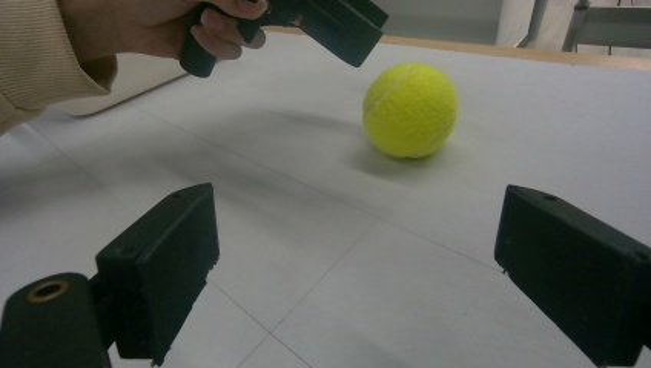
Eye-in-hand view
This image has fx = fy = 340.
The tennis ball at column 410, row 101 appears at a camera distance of 21.3 cm.
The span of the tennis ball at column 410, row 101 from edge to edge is 6.1 cm.
